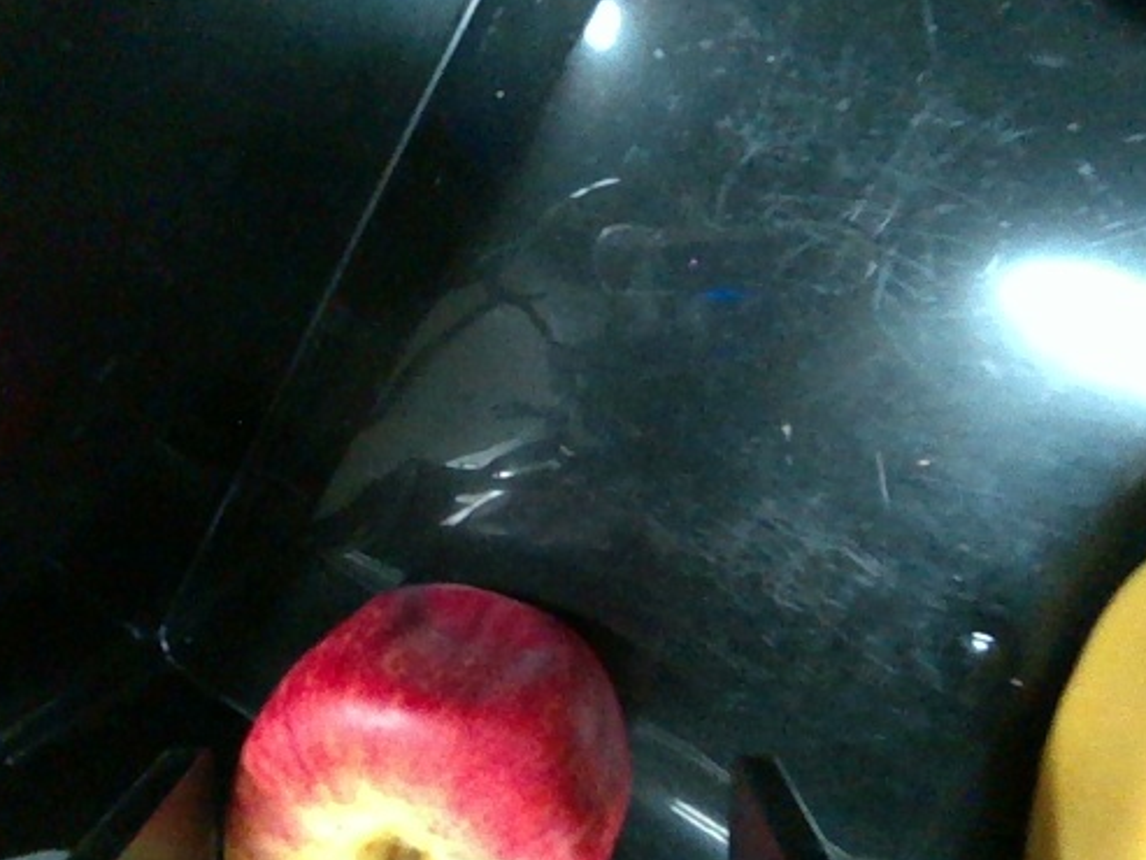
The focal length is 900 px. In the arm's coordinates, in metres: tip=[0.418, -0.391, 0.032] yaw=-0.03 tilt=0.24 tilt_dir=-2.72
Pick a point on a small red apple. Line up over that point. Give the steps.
Small red apple: at (428, 798)
Where the gripper would land: (471, 810)
Error right in the image ≈ 0.002 m
Error up in the image ≈ 0.019 m
Image right, in the arm's axes = (cos(yaw), sin(yaw)) = (cos(-0.03), sin(-0.03)) = (1.000, -0.030)
Image up, in the arm's axes = (-sin(yaw), cos(yaw)) = (0.030, 1.000)
Move = error right · image right + error up · image up = 0.002 · (1.000, -0.030) + 0.019 · (0.030, 1.000) = (0.003, 0.019) m
Goal = tip + move = (0.418, -0.391) + (0.003, 0.019) = (0.421, -0.372) m
Length of the move = √(0.003² + 0.019²) = 0.019 m
Lined up before the move (within 0.02 m)? 0.019 < 0.02, so yes
